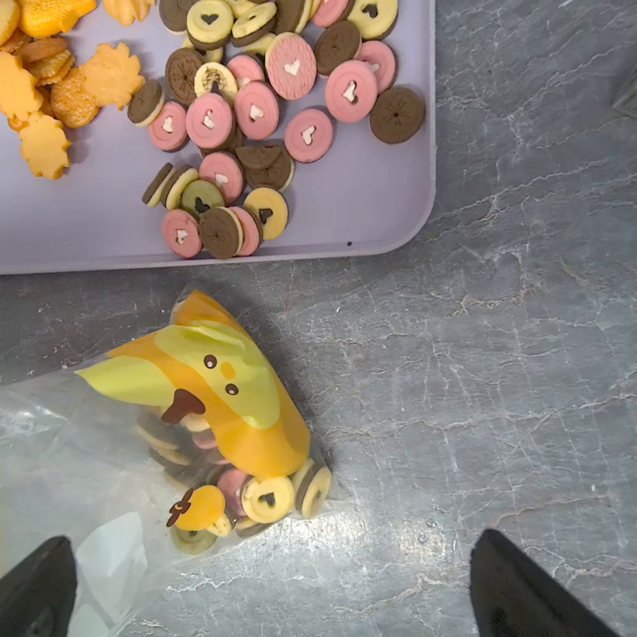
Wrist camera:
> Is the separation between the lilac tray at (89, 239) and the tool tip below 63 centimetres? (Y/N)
Y.
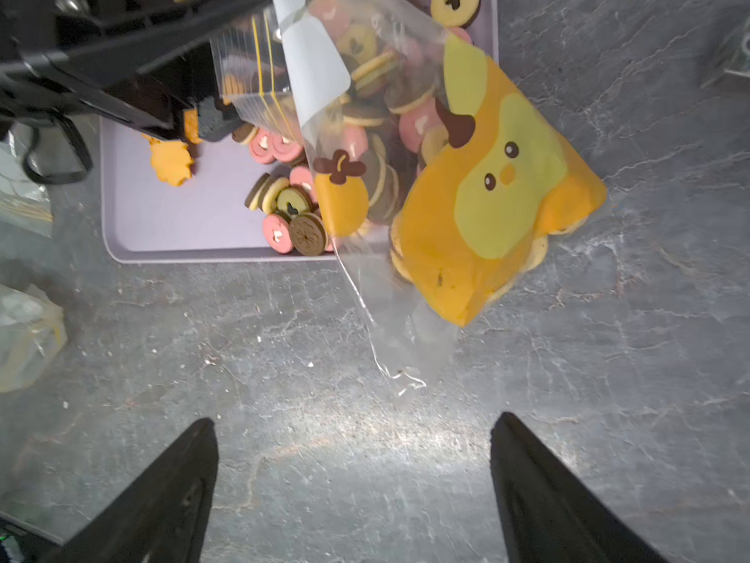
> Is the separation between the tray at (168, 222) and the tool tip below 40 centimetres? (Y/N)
Y.
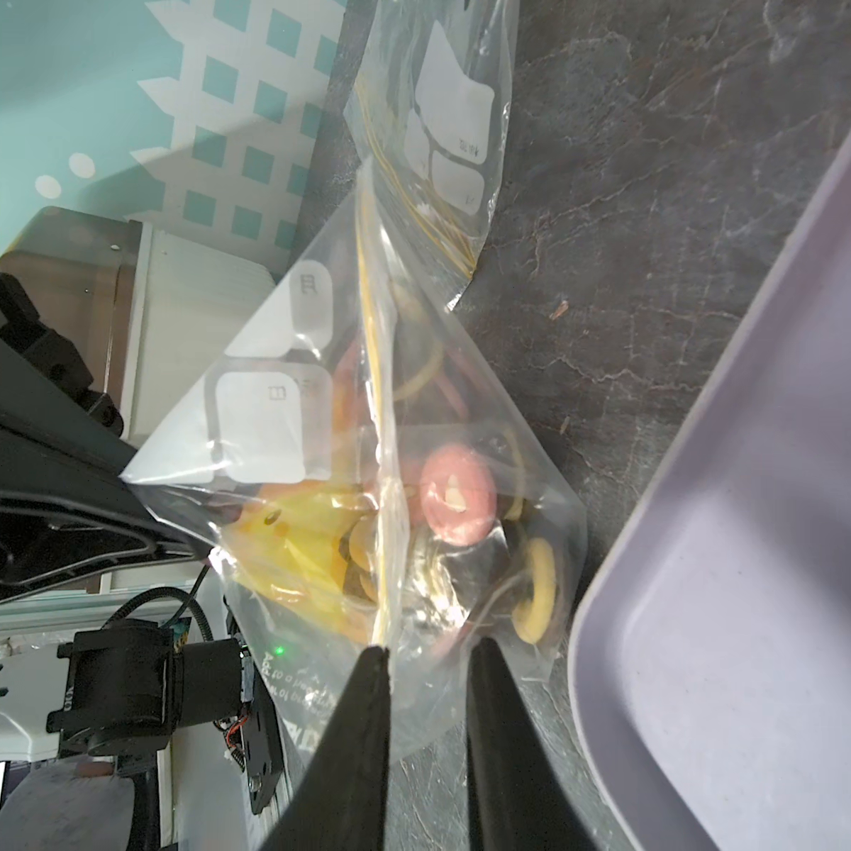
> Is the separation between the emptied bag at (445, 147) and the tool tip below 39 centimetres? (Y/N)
Y.
